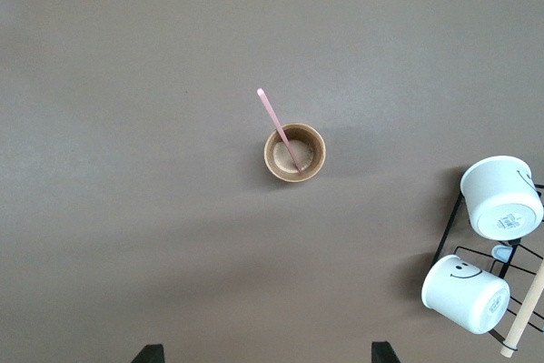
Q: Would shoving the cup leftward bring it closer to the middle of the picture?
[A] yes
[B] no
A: [A]
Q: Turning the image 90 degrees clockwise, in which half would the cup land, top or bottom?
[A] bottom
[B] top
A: [A]
